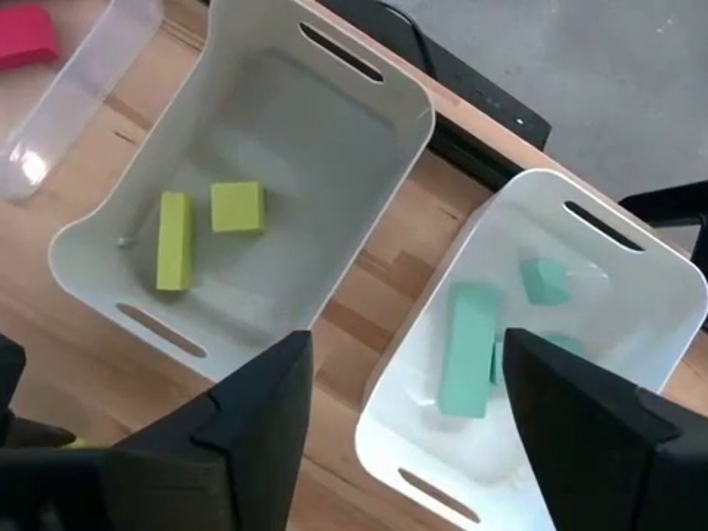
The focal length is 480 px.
**Question:** Project the centers of the red block at 0,39 and the small teal block at 542,270 onto the image's horizontal axis. Which end of the resulting interval, left or right, comes from the small teal block at 542,270?
**Answer:** Right.

**Question:** In an unmirrored copy of the camera image, which side of the small teal block at 542,270 would the red block at 0,39 appear on: right or left?
**Answer:** Left.

**Question:** Left or right: which direction should I push the yellow-green block at 236,208 to close its gap with the photo's centre line?
**Answer:** Right.

